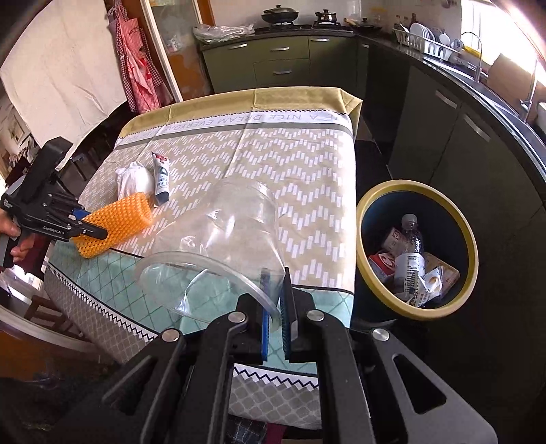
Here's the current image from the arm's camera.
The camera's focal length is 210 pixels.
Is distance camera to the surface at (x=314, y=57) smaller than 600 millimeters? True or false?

false

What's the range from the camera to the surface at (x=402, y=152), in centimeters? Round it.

I'd estimate 88 centimeters.

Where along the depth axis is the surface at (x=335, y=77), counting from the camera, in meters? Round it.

1.41 meters, roughly.

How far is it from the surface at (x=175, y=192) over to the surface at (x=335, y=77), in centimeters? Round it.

Roughly 178 centimeters in a straight line.

